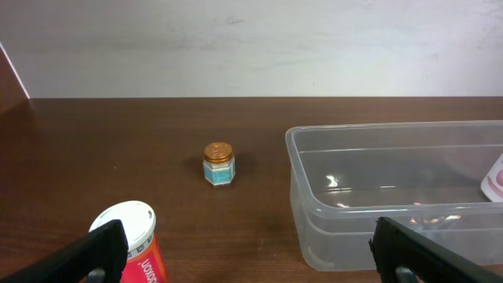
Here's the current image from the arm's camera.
After the wrist spins the camera 180 degrees about its viewing axis, where does the white cap @ (134, 211) appear, left or right?
right
To stack the gold-lidded Tiger Balm jar on top of the white cap @ (134, 211), which way across the picture must the gold-lidded Tiger Balm jar be moved, left or right?
left
If this were one lens of a stereo pair, which would show the larger disparity between left and right images: the white cap @ (134, 211) or the gold-lidded Tiger Balm jar?
the white cap
Suppose a radar at the camera lens pinged once. Would the echo off the gold-lidded Tiger Balm jar arrive before the echo off the white cap @ (134, 211)?
no
